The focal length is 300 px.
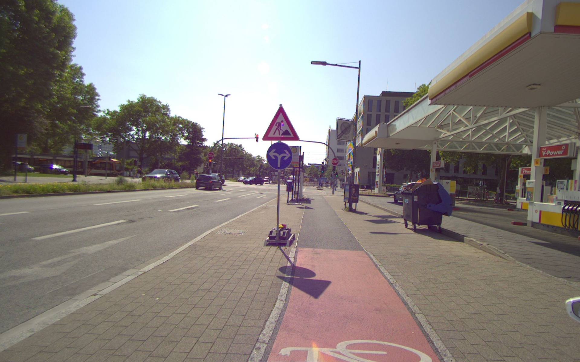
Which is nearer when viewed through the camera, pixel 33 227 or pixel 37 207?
pixel 33 227

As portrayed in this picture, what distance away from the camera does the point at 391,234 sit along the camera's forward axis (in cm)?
794

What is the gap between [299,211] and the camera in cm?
1261

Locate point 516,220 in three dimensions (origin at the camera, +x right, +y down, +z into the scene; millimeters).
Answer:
(9891, 1591, 13141)

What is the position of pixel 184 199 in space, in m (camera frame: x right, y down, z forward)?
(-5.72, 0.85, 15.73)

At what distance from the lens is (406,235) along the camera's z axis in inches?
311

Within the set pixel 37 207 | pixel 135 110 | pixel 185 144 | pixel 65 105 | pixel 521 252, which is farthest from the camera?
pixel 185 144

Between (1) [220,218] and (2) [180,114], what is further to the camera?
(2) [180,114]

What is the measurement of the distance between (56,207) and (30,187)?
4.63 meters

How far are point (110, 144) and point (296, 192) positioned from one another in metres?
64.2

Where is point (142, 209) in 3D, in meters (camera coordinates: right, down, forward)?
(-5.56, 0.94, 11.07)

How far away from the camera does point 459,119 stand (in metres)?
22.3

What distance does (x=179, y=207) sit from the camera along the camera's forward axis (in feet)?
41.0

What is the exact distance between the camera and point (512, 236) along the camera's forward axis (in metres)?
8.82

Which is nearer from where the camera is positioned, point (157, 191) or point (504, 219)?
point (504, 219)

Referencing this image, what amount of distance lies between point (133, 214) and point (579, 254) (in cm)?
1227

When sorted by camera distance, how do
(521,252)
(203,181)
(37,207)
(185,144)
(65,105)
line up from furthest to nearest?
(185,144) → (65,105) → (203,181) → (37,207) → (521,252)

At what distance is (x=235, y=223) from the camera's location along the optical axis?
8.89 meters

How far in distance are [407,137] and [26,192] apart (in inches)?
950

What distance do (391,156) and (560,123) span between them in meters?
54.5

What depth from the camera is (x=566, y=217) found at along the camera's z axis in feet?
35.2

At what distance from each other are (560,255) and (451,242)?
215cm

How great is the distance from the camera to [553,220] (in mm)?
11306
